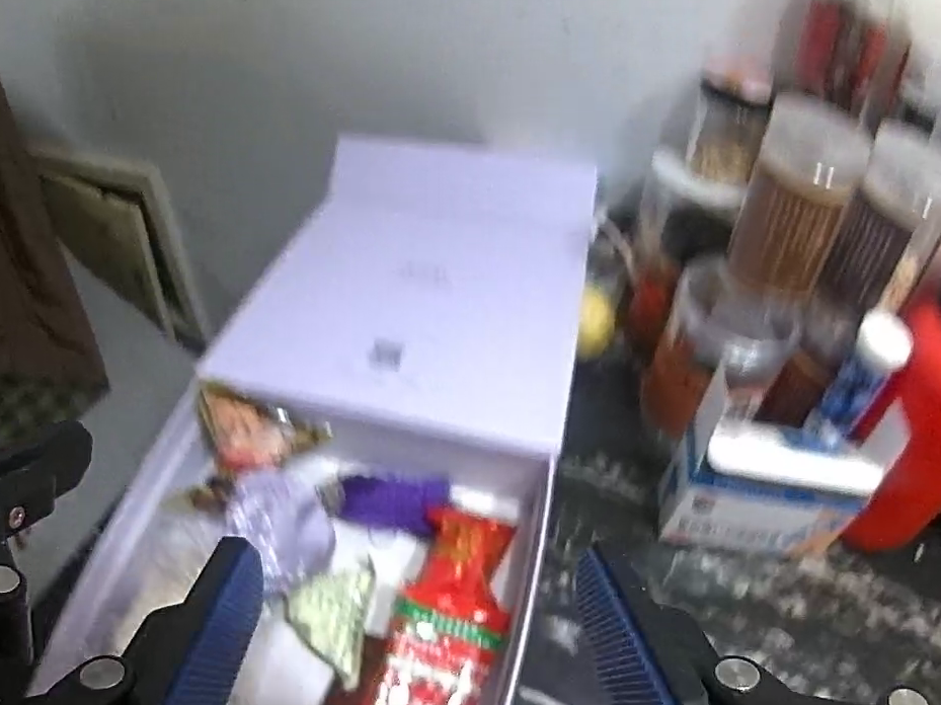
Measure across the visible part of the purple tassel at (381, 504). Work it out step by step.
Actual size ≈ 6.2 cm
Opposite edges: (335, 502), (442, 508)
Size in pixels = sqrt((442 - 335)^2 + (508 - 502)^2) = 107 px
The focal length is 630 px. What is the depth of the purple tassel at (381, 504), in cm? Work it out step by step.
Depth = focal length * actual size / size in pixels = 630 * 6.2 / 107 = 36.5 cm
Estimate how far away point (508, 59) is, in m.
0.484
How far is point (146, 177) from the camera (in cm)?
83.2
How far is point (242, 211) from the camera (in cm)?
79.9
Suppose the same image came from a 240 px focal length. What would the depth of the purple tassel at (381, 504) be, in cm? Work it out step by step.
Depth = focal length * actual size / size in pixels = 240 * 6.2 / 107 = 13.9 cm
